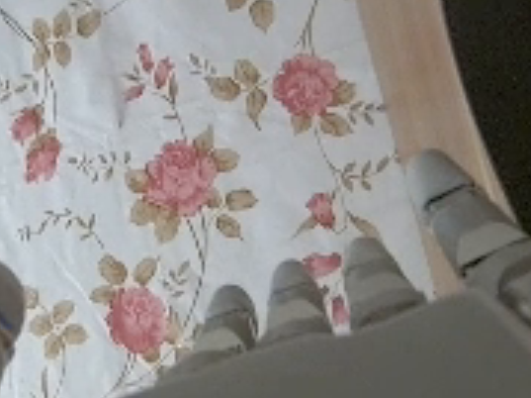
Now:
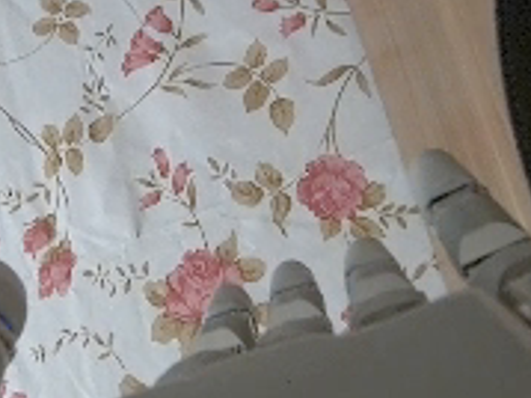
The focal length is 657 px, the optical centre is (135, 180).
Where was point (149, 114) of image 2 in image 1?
[136, 10]
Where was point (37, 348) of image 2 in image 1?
[22, 228]
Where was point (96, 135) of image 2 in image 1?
[83, 29]
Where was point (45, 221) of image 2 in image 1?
[33, 111]
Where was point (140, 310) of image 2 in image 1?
[120, 194]
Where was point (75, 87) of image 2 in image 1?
out of view
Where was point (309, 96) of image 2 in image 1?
out of view
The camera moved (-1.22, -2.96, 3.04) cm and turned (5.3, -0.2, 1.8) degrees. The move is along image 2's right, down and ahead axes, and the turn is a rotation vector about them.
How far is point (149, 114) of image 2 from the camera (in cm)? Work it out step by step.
In image 1: (136, 10)
Lens distortion: small, but non-square pixels can throw off triangulation
Depth by eye ~ 52.6 cm
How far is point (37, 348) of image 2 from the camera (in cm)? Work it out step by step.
In image 1: (22, 228)
Lens distortion: small, but non-square pixels can throw off triangulation
Depth by eye ~ 50.9 cm
